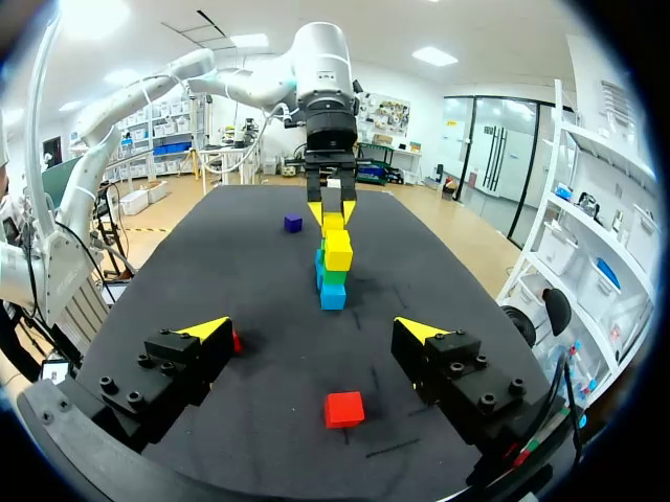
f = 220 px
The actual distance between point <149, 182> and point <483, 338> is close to 396.7 centimeters.
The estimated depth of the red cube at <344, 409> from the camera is 15.3 centimeters.
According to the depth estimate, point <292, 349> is 23.7 centimeters from the camera.
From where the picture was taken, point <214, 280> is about 32.3 centimeters away.
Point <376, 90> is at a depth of 352.9 centimeters.
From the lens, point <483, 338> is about 25.1 centimeters away.
